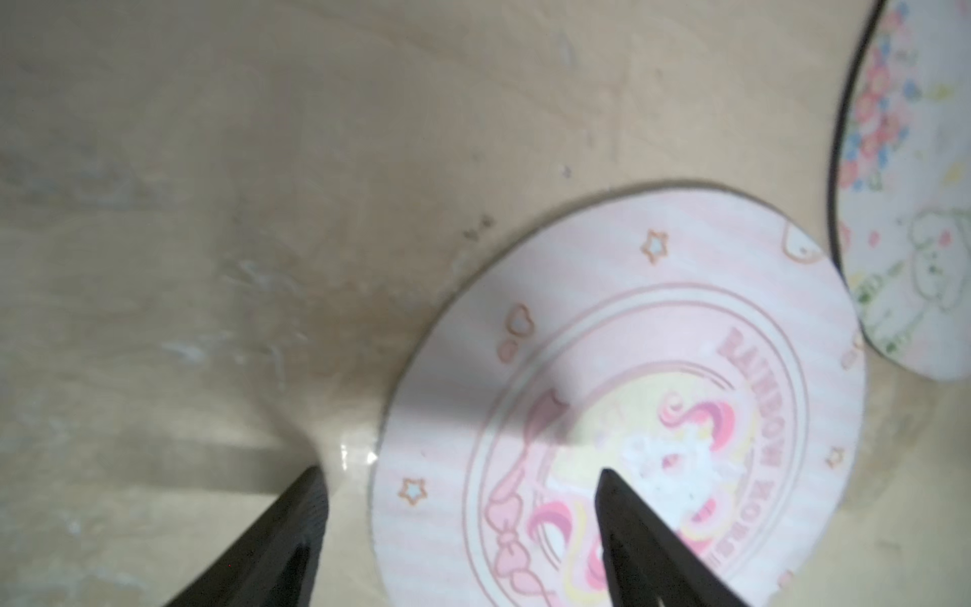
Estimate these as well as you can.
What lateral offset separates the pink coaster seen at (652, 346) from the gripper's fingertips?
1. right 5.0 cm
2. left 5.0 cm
1
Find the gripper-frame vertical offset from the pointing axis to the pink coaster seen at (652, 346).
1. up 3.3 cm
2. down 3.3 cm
1
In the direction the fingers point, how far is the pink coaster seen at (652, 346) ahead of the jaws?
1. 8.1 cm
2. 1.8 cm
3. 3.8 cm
2
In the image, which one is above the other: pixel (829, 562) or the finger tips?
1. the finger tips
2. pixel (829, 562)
1
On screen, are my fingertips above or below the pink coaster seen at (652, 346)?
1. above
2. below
2
